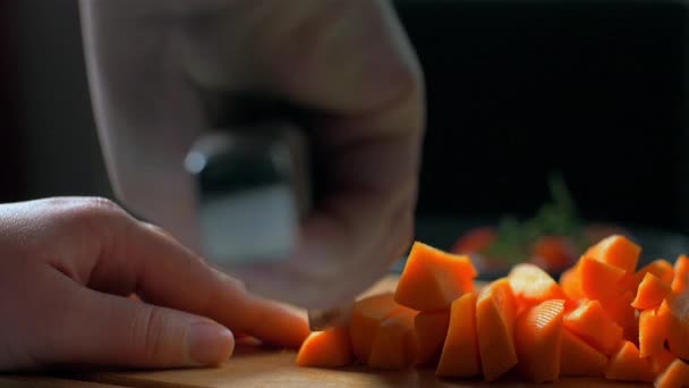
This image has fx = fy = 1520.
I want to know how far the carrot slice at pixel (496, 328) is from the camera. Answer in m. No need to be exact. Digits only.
0.47
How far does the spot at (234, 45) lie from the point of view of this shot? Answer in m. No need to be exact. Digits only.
0.31
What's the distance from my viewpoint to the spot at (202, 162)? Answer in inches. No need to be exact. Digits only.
11
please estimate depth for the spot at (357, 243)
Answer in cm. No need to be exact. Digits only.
33
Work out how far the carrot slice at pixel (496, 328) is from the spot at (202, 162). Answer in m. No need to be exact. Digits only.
0.20
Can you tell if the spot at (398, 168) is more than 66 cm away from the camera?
no
